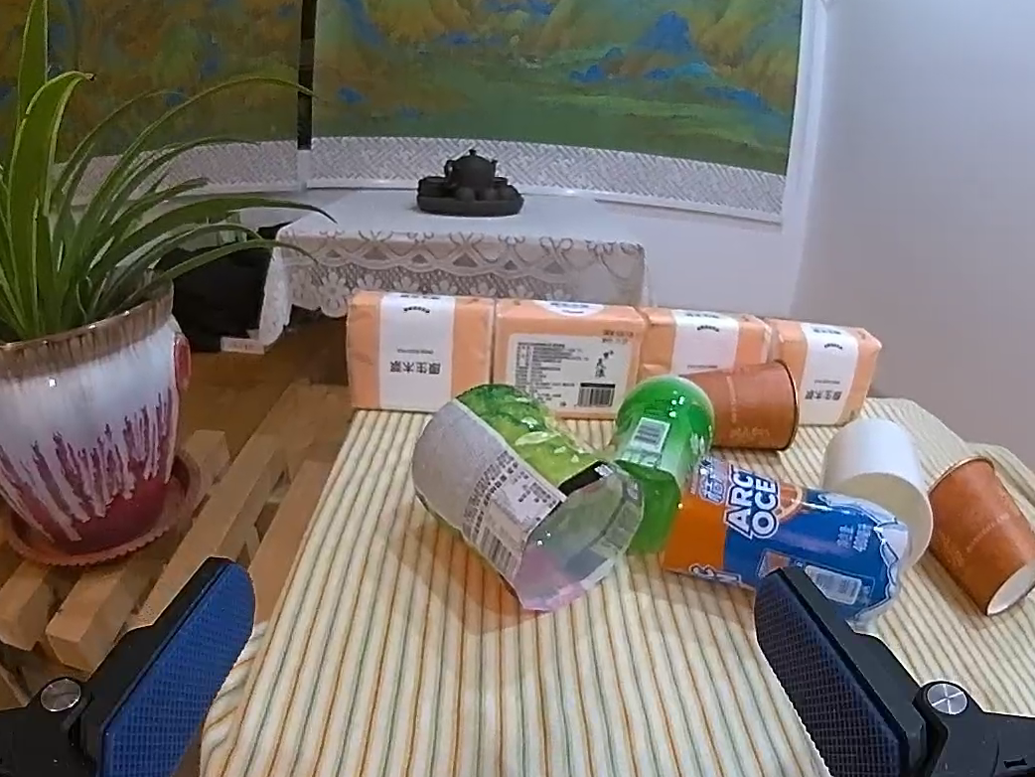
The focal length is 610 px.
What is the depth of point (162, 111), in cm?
157.2
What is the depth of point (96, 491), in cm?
27.6
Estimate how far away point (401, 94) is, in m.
1.617
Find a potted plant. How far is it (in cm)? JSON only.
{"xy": [42, 434], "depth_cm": 24.0}
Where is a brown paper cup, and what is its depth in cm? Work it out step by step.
Position in the image: (753, 402)
Opposite edges: (739, 369), (750, 448)
Size in the image = √((750 - 739)² + (448 - 369)²) = 80 px
True size ≈ 5.9 cm
Distance = focal length · true size / size in the image = 610 · 5.9 / 80 = 45.0 cm
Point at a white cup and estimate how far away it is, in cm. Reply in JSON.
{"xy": [869, 461], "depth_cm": 29.9}
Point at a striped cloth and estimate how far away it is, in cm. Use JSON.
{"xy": [422, 752], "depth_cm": 20.6}
